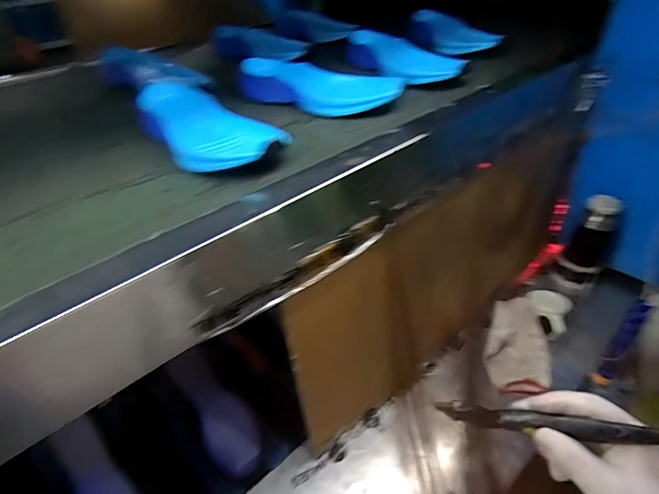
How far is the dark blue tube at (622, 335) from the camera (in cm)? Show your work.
Endpoints: (655, 294), (600, 385)
True size ≈ 16.8 cm
Size in pixels = √((655 − 600)² + (385 − 294)²) = 106 px
Focal length ≈ 410 px
Depth = focal length × true size / size in pixels = 410 × 16.8 / 106 = 65.0 cm
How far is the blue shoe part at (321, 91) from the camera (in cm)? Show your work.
Endpoints: (239, 67), (402, 94)
True size ≈ 22.9 cm
Size in pixels = √((402 − 239)² + (94 − 67)²) = 165 px
Depth = focal length × true size / size in pixels = 410 × 22.9 / 165 = 56.9 cm
